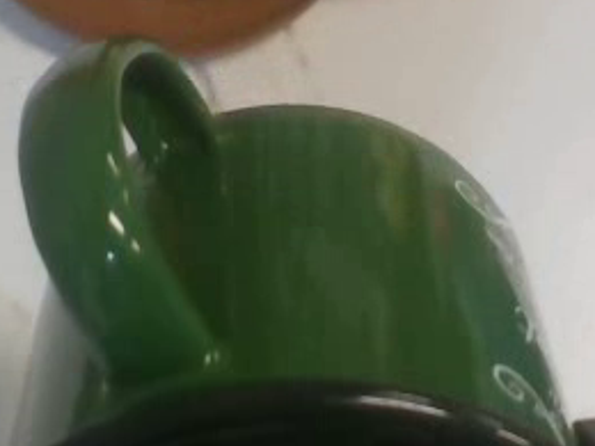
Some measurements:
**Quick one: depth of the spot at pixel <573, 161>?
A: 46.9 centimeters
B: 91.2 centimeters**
A

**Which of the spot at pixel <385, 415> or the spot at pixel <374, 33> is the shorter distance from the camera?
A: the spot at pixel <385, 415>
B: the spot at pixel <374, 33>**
A

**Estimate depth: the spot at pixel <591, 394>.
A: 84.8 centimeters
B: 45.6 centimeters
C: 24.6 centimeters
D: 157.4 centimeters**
B

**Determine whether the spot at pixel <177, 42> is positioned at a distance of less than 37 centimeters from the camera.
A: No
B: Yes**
A

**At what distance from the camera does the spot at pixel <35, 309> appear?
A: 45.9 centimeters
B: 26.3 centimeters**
A

